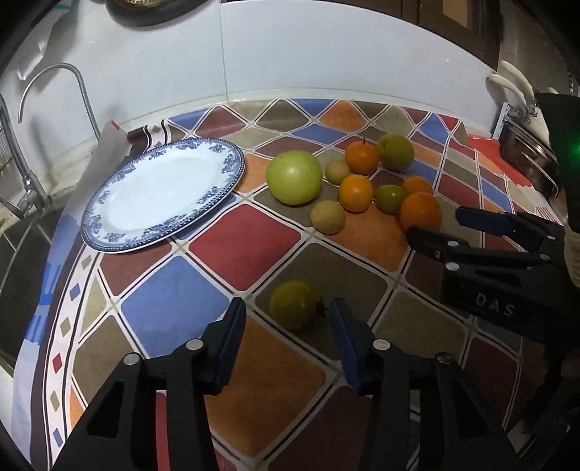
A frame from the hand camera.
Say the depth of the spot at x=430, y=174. Maybe 252 mm.
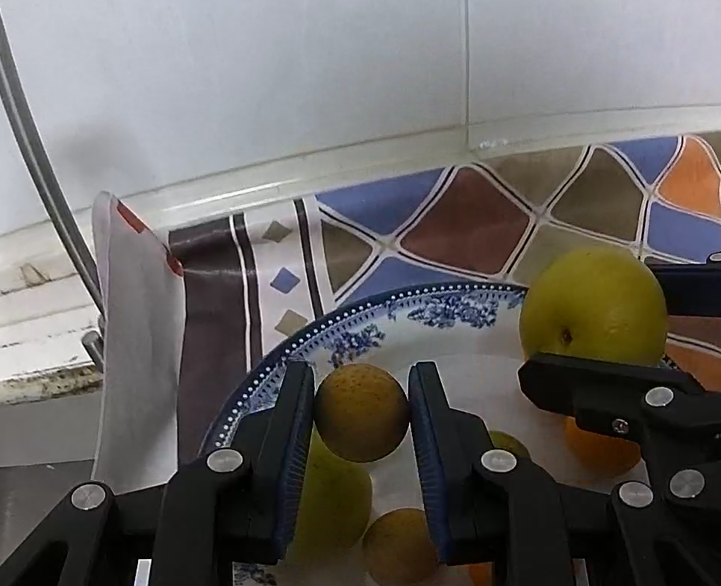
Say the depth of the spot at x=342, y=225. Maybe 266 mm.
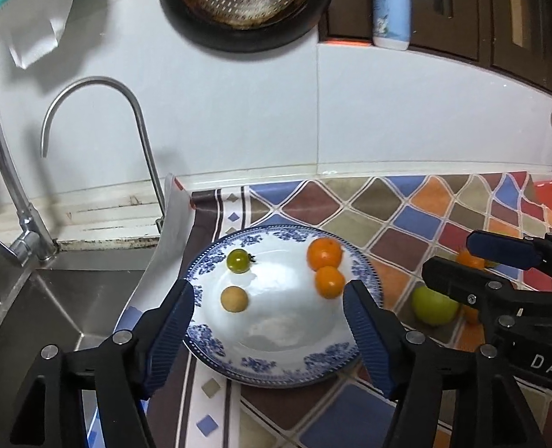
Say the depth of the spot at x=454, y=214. Maybe 396 mm.
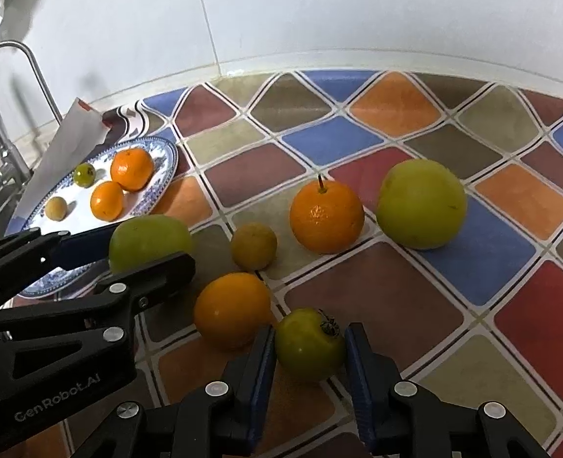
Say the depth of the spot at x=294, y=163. Maybe 242 mm.
